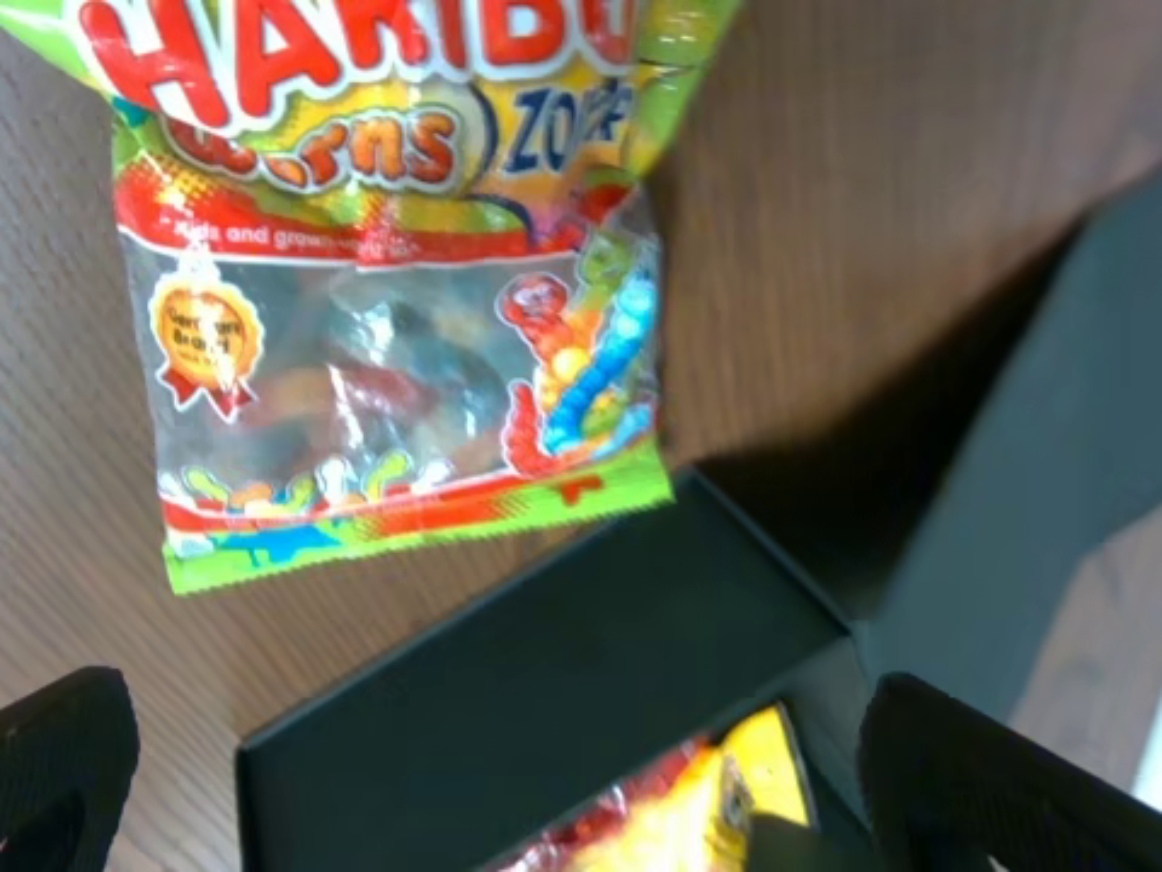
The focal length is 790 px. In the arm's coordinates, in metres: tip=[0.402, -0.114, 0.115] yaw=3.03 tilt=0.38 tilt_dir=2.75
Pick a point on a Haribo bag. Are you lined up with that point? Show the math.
Haribo bag: at (383, 153)
Spot straight below the gripper: (331, 375)
Offset right in the picture ≈ 0.013 m
Offset up in the picture ≈ 0.047 m
Picture right, in the arm's axes = (cos(yaw), sin(yaw)) = (cos(3.03), sin(3.03)) = (-0.994, 0.111)
Picture up, in the arm's axes = (-sin(yaw), cos(yaw)) = (-0.111, -0.994)
Move = offset right · picture right + offset up · picture up = 0.013 · (-0.994, 0.111) + 0.047 · (-0.111, -0.994) = (-0.018, -0.045) m
New position = tip + move = (0.402, -0.114) + (-0.018, -0.045) = (0.384, -0.159) m
Length of the move = √((-0.018)² + (-0.045)²) = 0.048 m
Lined up (within 0.02 m)? 0.048 ≥ 0.02, so no
